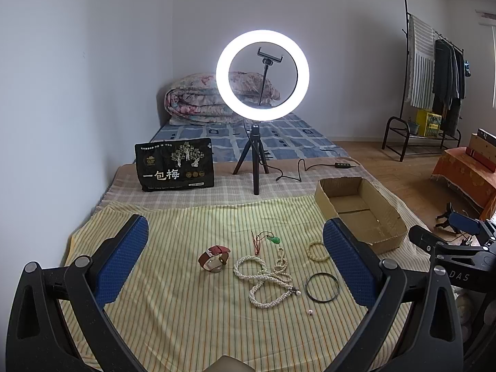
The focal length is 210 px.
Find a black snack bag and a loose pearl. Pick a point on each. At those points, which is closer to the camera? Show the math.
Black snack bag: at (175, 164), depth ≈ 61.0 cm
Loose pearl: at (310, 312), depth ≈ 26.8 cm
Compare the depths: 26.8 < 61.0
Closer: loose pearl
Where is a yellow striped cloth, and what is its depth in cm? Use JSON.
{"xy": [171, 311], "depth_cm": 27.5}
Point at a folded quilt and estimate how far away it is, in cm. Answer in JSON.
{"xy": [199, 101], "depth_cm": 127.2}
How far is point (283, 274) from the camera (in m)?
0.355
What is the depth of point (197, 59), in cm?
160.1
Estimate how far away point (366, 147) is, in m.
1.856
